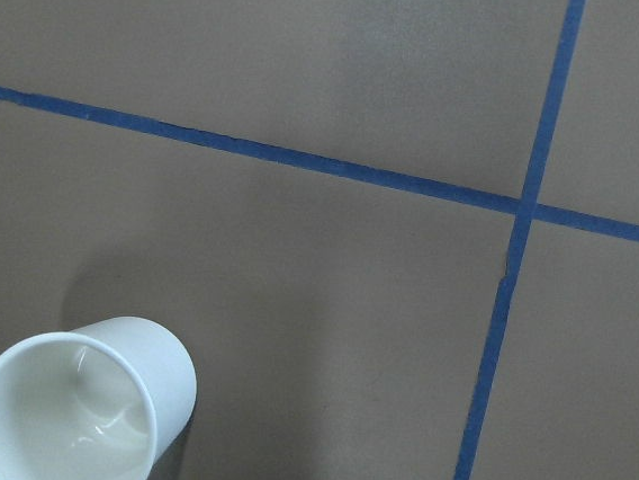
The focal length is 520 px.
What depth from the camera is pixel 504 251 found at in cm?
32.4

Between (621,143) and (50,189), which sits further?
(50,189)

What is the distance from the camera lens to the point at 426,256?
32.6cm

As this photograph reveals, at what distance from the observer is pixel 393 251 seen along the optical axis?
328 millimetres

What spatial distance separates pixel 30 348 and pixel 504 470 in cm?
28.2

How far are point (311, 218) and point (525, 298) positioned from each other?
0.14 metres

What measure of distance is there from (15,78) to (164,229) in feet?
0.47

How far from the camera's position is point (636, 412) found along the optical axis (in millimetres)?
319

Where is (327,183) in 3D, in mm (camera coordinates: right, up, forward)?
(5, 36, 330)

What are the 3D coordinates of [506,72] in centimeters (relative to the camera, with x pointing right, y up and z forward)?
(11.5, 10.3, 32.3)

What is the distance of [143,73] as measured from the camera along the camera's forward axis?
33.8 cm

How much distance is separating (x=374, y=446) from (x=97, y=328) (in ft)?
0.60

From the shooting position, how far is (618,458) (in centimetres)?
31.9

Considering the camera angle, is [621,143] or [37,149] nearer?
[621,143]

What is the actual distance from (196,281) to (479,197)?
0.19 m

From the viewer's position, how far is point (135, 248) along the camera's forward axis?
13.32 inches

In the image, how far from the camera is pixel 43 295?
342 mm

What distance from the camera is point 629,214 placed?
319 millimetres

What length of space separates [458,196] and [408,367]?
0.11 m

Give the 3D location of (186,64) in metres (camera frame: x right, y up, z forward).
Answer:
(-0.086, 0.113, 0.336)
